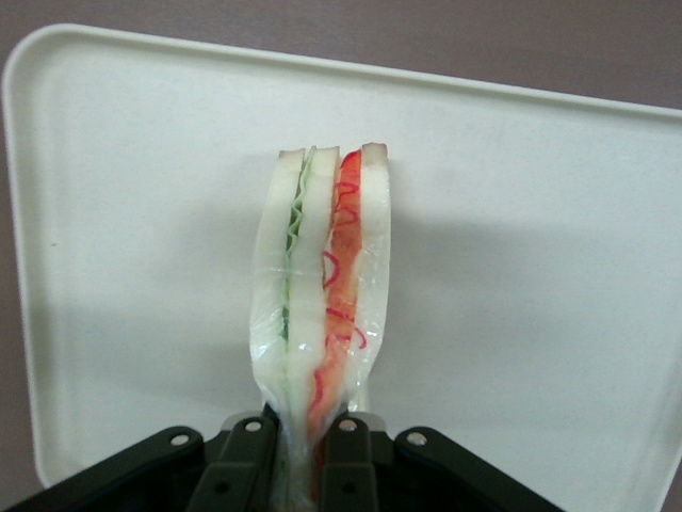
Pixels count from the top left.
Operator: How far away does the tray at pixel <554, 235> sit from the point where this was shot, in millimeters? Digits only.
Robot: 219
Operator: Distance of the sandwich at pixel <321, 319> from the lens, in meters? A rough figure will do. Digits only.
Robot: 0.13
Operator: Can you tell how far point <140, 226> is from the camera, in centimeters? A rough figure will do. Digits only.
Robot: 21
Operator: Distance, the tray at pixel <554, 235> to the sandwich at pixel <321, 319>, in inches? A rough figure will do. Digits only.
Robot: 6
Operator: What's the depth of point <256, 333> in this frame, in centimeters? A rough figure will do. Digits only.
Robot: 13
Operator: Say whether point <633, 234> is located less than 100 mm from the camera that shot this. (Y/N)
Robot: N
